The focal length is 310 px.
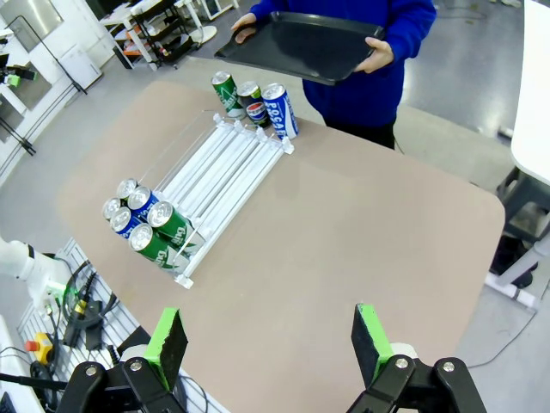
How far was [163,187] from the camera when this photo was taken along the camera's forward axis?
2.462 ft

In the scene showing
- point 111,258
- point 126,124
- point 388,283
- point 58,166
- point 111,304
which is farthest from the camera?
point 58,166

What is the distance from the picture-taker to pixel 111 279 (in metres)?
0.66

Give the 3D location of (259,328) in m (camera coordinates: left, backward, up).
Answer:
(0.029, -0.521, -0.200)

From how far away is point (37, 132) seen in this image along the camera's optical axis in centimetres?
316.0

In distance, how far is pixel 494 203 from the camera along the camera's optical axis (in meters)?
0.50

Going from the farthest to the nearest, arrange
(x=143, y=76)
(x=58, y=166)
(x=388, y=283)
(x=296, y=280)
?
(x=143, y=76) → (x=58, y=166) → (x=296, y=280) → (x=388, y=283)

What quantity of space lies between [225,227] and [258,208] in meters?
0.08

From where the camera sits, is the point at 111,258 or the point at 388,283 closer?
the point at 388,283

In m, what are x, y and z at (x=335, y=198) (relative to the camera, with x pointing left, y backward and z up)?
(-0.117, -0.603, 0.030)

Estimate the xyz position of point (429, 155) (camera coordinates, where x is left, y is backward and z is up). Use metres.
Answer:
(-0.874, -1.612, 0.331)

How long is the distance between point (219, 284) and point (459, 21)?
3066 millimetres

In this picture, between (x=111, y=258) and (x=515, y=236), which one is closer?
(x=111, y=258)

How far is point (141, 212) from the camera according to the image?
548mm

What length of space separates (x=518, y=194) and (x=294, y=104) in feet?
4.98

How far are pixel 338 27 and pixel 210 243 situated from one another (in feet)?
1.91

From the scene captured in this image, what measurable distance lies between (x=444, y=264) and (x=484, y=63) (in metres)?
2.27

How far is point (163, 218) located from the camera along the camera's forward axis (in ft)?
1.68

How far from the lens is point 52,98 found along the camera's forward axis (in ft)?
10.30

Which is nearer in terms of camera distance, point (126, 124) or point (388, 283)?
point (388, 283)

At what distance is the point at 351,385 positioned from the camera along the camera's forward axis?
0.43m

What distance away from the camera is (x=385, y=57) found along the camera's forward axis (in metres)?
0.57

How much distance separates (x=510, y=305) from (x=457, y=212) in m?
1.06
